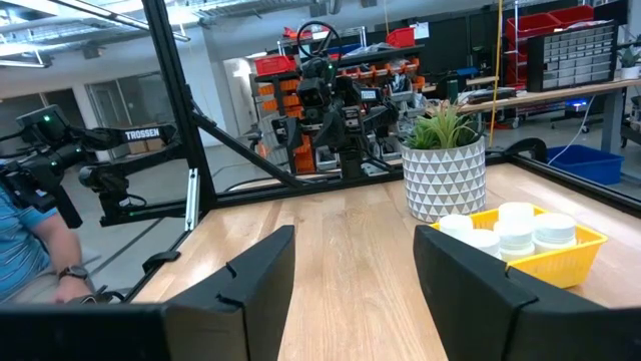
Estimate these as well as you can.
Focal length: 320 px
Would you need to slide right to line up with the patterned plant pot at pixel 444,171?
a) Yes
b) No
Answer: a
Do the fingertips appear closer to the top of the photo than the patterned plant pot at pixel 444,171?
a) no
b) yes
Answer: a
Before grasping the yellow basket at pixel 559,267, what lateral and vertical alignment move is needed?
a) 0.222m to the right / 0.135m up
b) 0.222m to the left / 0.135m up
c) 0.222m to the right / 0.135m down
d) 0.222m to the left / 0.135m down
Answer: c
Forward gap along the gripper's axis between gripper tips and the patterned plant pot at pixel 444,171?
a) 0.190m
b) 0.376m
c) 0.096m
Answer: b
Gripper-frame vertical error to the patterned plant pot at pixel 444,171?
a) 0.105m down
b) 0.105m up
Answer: a
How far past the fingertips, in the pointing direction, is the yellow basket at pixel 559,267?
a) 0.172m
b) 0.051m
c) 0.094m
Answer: a
